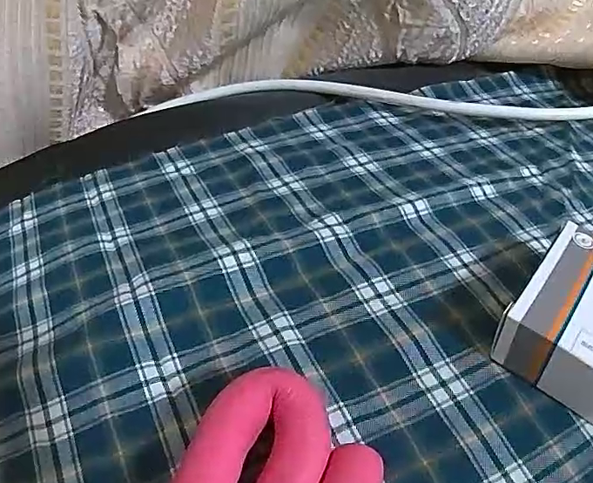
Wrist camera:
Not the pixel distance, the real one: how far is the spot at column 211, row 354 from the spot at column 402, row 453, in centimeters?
6.5 cm
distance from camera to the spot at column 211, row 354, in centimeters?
16.1 cm
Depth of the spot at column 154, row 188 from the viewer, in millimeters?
239 mm
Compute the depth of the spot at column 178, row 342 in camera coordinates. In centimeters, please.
16.5 cm
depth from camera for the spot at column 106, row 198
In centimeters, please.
23.5 cm
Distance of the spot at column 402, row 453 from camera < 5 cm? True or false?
False
